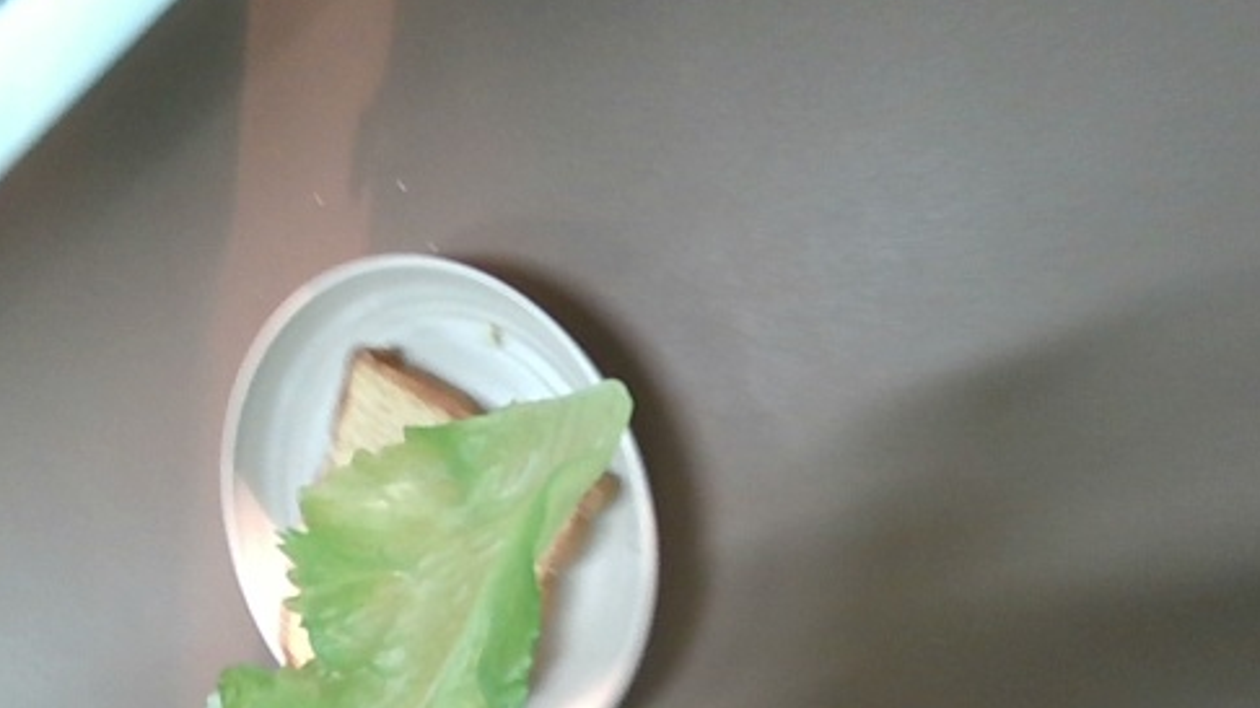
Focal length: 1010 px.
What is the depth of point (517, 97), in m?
0.353
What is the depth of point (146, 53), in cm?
44.6
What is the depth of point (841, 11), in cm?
29.3
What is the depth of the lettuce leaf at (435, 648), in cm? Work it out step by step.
Actual size ≈ 4.4 cm
Edges: (295, 584), (527, 690)
Size in pixels = sqrt((527 - 295)^2 + (690 - 584)^2) = 255 px
Distance from the camera = focal length * actual size / size in pixels = 1010 * 4.4 / 255 = 17.4 cm
